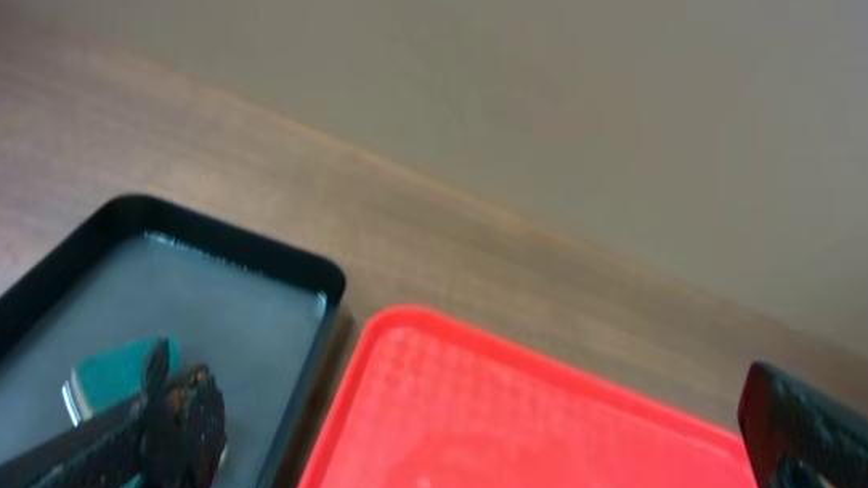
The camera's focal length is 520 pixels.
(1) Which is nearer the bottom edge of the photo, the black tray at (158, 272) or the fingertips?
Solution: The fingertips.
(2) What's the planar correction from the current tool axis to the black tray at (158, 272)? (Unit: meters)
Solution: 0.248 m to the left, 0.144 m down.
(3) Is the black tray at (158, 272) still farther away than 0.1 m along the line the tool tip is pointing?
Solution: Yes.
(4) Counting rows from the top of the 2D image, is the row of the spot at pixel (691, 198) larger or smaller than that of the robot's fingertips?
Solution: Smaller.
